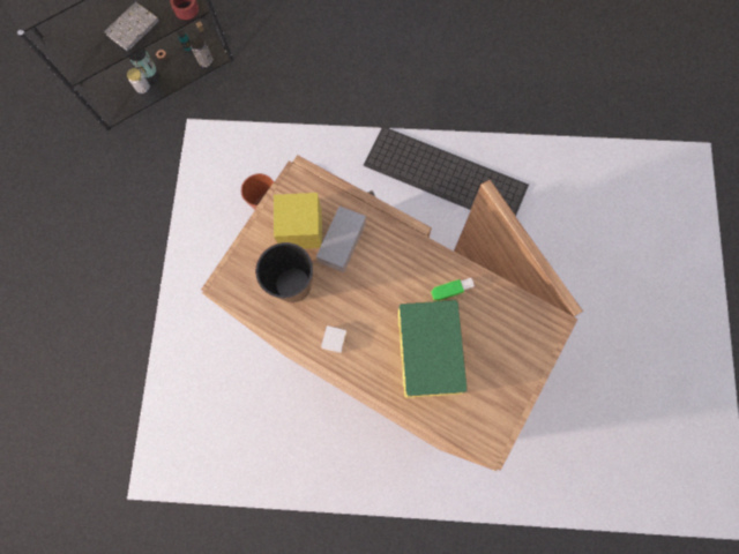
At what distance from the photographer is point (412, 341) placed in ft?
2.32

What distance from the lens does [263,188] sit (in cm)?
152.2

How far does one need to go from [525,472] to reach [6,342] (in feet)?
6.71

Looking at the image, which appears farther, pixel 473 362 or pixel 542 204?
pixel 542 204

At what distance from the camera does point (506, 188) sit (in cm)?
152.9

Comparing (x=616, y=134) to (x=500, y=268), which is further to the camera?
(x=616, y=134)

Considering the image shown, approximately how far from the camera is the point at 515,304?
0.76 metres

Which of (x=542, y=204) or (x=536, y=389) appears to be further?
(x=542, y=204)

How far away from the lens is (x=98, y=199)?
2.42 m

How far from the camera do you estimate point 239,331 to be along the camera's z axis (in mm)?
1458

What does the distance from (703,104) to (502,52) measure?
0.90m

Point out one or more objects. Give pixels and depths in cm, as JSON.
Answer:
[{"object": "sponge", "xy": [432, 349], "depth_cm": 70.3}, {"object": "keyboard", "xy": [439, 170], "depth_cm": 154.9}, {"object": "block", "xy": [341, 239], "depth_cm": 75.6}]

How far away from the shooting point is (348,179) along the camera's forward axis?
5.123ft

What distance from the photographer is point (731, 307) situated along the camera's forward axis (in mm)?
2259

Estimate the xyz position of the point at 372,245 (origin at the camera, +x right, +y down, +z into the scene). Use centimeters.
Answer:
(0.4, -4.4, 78.1)

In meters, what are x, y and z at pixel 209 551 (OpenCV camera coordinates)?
(-0.579, 0.993, 2.062)

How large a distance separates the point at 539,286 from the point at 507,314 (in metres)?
0.09

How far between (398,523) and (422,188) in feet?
4.13
